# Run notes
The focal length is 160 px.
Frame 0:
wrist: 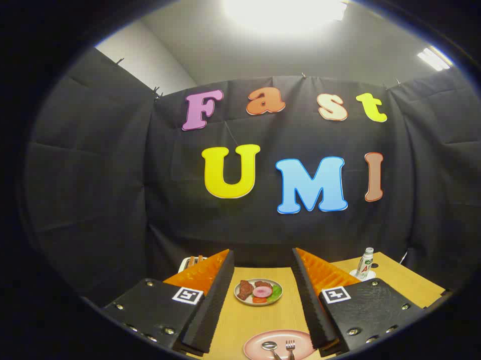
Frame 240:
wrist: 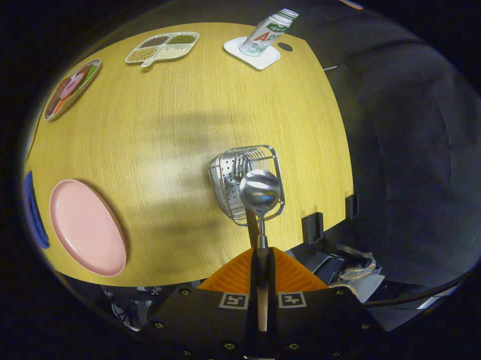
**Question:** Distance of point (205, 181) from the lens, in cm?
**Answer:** 28.2

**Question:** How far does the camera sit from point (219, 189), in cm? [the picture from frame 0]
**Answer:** 83.4

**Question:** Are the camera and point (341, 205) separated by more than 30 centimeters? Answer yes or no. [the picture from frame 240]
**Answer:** yes

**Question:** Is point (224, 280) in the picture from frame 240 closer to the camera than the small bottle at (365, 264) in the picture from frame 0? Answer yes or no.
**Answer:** yes

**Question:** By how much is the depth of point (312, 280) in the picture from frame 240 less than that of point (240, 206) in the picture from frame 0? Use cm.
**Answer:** 74.0

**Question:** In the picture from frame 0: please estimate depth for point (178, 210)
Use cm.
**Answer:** 87.5

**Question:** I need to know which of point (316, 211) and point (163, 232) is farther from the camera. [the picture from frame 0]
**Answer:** point (163, 232)

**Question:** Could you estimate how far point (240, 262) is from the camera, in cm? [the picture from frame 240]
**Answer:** 11.2

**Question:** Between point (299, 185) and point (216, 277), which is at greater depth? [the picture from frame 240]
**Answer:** point (299, 185)

